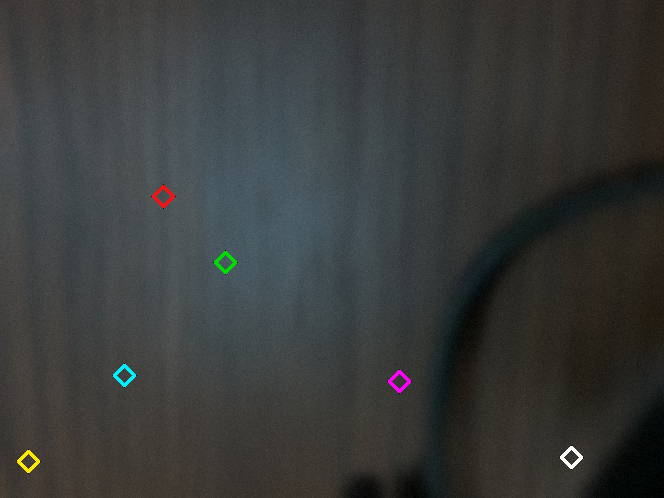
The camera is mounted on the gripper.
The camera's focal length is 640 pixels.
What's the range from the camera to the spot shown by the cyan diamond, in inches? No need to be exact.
Roughly 6 inches from the viewpoint.
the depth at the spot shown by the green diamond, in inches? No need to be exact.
That's 6 inches.
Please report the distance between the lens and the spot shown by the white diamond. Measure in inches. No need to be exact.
It's about 4 inches away.
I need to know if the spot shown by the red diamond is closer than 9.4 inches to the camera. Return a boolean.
true
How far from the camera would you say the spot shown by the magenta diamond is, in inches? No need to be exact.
Roughly 5 inches.
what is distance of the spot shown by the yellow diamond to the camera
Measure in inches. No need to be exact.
The depth is 8 inches.
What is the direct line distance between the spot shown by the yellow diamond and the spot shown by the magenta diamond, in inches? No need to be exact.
The distance is about 5 inches.
